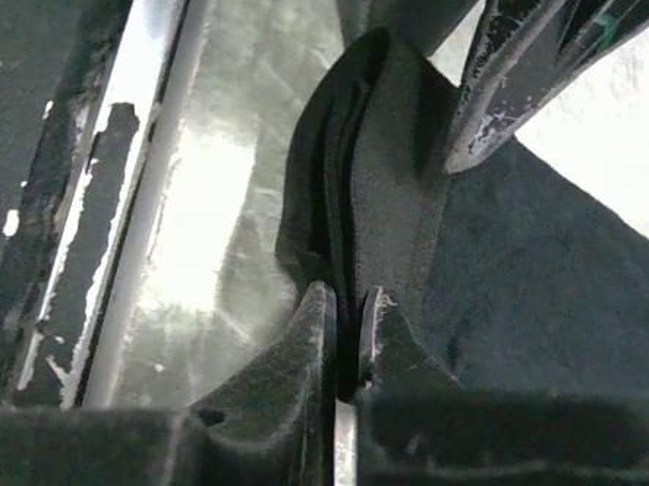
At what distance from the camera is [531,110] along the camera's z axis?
0.16m

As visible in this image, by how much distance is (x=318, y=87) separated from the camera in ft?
0.55

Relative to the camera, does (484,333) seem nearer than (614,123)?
Yes

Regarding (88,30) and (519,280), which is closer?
(88,30)

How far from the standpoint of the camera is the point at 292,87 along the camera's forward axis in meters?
0.17

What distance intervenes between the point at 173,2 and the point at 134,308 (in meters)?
0.07

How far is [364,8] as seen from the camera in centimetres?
16.3

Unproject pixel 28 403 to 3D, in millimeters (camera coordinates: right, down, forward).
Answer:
(-57, 31, 129)

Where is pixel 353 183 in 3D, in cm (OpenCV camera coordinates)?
(0.7, -1.5, 15.5)

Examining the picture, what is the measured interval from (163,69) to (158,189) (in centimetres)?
2.7

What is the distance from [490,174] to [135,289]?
115mm

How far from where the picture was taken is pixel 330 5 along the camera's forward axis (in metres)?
0.17

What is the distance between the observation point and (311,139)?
16.2 cm

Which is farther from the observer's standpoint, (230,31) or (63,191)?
(230,31)

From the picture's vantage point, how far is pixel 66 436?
0.04 m

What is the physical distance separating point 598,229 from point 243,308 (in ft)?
0.49

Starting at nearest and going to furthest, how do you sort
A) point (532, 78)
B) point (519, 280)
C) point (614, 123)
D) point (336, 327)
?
1. point (336, 327)
2. point (532, 78)
3. point (519, 280)
4. point (614, 123)

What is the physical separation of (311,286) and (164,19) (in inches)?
2.78

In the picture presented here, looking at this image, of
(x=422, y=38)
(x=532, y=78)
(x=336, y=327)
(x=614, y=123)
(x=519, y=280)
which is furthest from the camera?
(x=614, y=123)

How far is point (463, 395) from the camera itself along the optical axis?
0.04 meters

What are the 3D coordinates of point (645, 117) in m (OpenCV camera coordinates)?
(0.145, -0.057, 0.273)

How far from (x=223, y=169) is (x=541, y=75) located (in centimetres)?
7.9

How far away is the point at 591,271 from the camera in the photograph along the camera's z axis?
23.2cm
